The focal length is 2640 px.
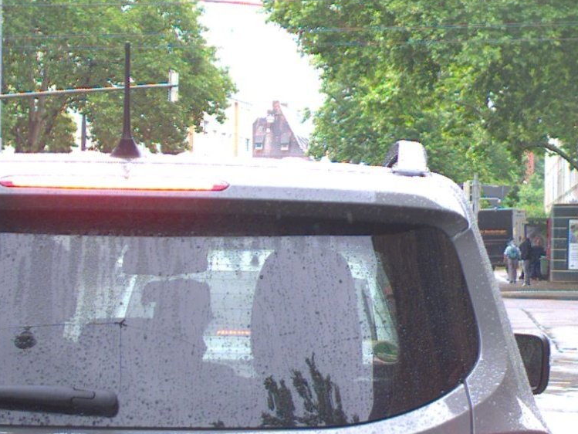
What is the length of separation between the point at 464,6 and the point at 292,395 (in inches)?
2663

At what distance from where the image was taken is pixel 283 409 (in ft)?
14.5

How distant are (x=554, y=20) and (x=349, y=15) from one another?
6.52 m

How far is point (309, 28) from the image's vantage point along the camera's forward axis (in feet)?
254

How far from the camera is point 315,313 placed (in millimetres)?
4404

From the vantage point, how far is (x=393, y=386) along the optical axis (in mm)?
4493

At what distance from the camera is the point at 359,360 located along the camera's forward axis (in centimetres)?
436

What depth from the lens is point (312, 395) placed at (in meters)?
4.49

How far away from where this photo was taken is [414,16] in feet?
259

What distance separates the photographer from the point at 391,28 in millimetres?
74345

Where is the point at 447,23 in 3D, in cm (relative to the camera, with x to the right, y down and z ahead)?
(430, -523, 7204)

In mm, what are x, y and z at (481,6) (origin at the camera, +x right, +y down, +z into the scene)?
(5210, -5650, 71518)

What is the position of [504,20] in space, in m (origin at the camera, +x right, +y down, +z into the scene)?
(5.77, -5.23, 70.77)

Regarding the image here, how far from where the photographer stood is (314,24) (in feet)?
253
